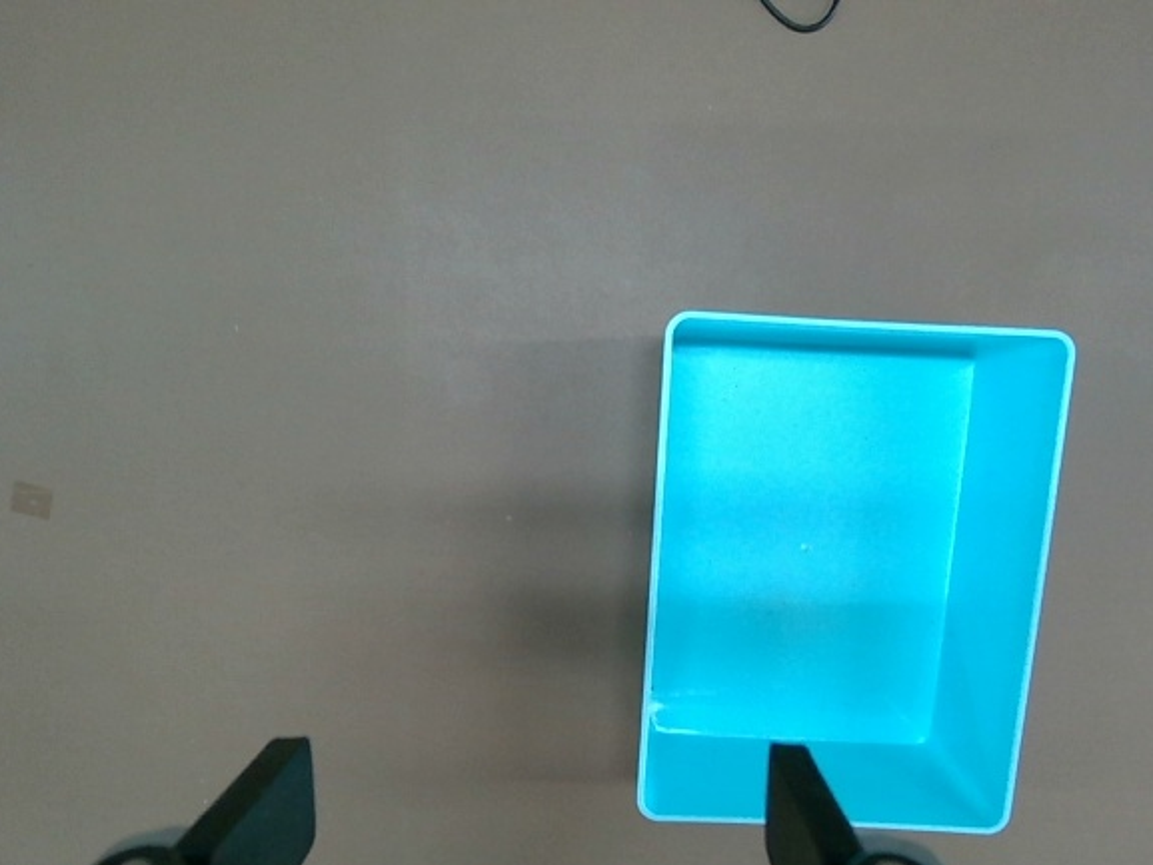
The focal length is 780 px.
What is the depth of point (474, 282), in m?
0.538
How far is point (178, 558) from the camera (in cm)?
56.8
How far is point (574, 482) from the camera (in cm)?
55.8
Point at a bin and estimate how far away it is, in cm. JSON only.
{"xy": [1012, 582], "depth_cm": 49.5}
